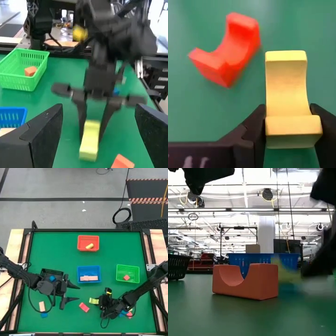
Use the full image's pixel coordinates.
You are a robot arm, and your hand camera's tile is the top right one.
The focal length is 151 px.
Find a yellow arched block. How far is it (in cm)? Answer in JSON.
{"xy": [287, 93], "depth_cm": 10.3}
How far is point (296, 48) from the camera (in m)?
0.163
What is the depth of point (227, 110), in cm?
13.2
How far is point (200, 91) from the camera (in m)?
0.143
